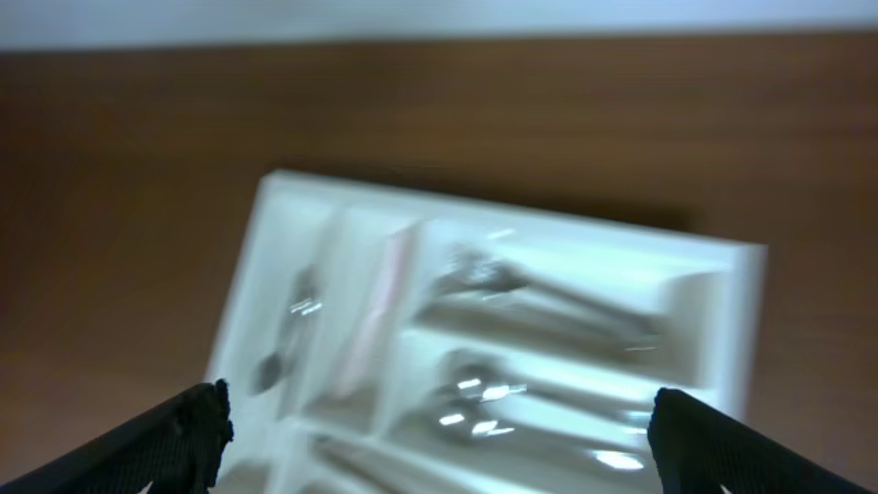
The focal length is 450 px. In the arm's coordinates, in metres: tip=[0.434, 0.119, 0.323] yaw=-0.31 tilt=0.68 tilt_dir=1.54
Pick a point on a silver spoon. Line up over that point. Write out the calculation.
Silver spoon: pixel (464, 424)
Where the gripper would land: (513, 362)
Offset right in the image ≈ -0.044 m
Offset up in the image ≈ -0.055 m
Image right, in the arm's axes = (cos(yaw), sin(yaw)) = (cos(-0.31), sin(-0.31)) = (0.952, -0.305)
Image up, in the arm's axes = (-sin(yaw), cos(yaw)) = (0.305, 0.952)
Move = offset right * image right + offset up * image up = -0.044 * (0.952, -0.305) + (-0.055) * (0.305, 0.952) = (-0.059, -0.039) m
New position = tip + move = (0.434, 0.119) + (-0.059, -0.039) = (0.375, 0.080) m
Distance to move = sqrt((-0.059)^2 + (-0.039)^2) = 0.071 m
Already lined up (within 0.02 m)? 0.071 >= 0.02, so no
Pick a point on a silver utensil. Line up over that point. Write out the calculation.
Silver utensil: pixel (276, 365)
Where the gripper would land: (513, 362)
Offset right in the image ≈ -0.242 m
Offset up in the image ≈ -0.007 m
Image right, in the arm's axes = (cos(yaw), sin(yaw)) = (cos(-0.31), sin(-0.31)) = (0.952, -0.305)
Image up, in the arm's axes = (-sin(yaw), cos(yaw)) = (0.305, 0.952)
Move = offset right * image right + offset up * image up = -0.242 * (0.952, -0.305) + (-0.007) * (0.305, 0.952) = (-0.233, 0.067) m
New position = tip + move = (0.434, 0.119) + (-0.233, 0.067) = (0.201, 0.186) m
Distance to move = sqrt((-0.233)^2 + 0.067^2) = 0.242 m
Already lined up (within 0.02 m)? 0.242 >= 0.02, so no
